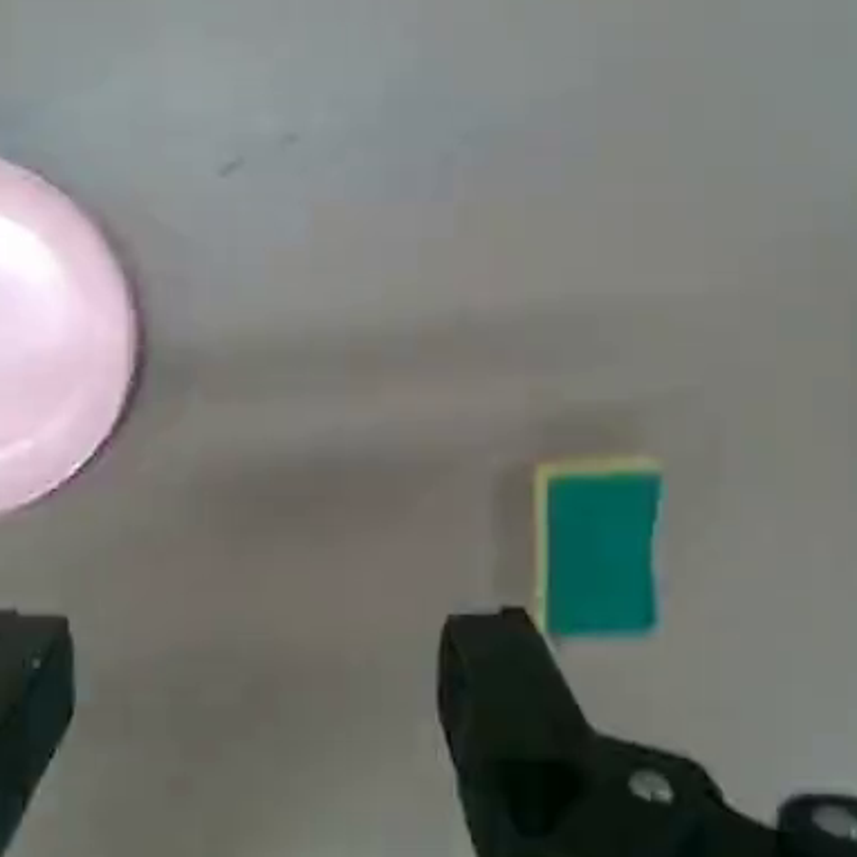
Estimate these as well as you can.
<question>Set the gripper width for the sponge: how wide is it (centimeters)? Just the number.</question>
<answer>7.0</answer>
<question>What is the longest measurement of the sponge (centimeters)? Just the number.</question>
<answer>10.4</answer>
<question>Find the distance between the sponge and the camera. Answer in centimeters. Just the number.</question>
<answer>49.6</answer>
